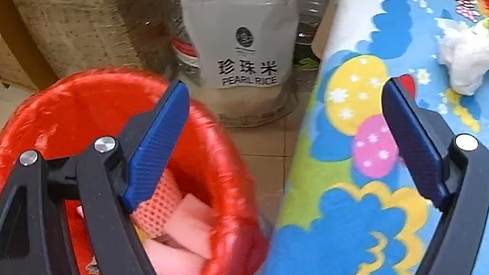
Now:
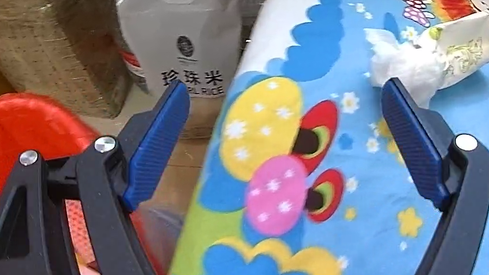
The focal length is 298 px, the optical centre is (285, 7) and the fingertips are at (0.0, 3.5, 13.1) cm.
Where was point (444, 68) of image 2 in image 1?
out of view
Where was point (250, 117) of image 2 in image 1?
[349, 86]
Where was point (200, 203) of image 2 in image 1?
[313, 157]
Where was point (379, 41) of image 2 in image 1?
[446, 27]
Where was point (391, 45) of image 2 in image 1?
[456, 30]
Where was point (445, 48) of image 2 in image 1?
out of view
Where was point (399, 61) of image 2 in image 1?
[463, 42]
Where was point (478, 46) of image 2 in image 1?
out of view
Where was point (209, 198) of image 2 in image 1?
[320, 152]
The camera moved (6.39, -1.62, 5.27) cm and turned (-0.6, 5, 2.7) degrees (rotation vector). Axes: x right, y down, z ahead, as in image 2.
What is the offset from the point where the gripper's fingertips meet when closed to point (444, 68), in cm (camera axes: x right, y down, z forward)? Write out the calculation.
Same point in image 1: out of view, so can't triangulate
Depth ≈ 21.4 cm
Right of the camera ≈ 13.0 cm
Down from the camera ≈ 5.0 cm
Offset = (right, down, depth) - fingertips = (13.0, 5.0, 21.4) - (0.0, 3.5, 13.1) = (13.0, 1.5, 8.3) cm
If I closed now, would that point be between the fingertips? no
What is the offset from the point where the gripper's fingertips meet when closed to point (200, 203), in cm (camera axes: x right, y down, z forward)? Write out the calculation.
Same point in image 1: (313, 157)
Lens distortion: too large to triangulate
Depth ≈ 15.7 cm
Right of the camera ≈ -5.5 cm
Down from the camera ≈ 12.8 cm
Offset = (right, down, depth) - fingertips = (-5.5, 12.8, 15.7) - (0.0, 3.5, 13.1) = (-5.5, 9.3, 2.6) cm
If I closed now, would that point be between the fingertips? no
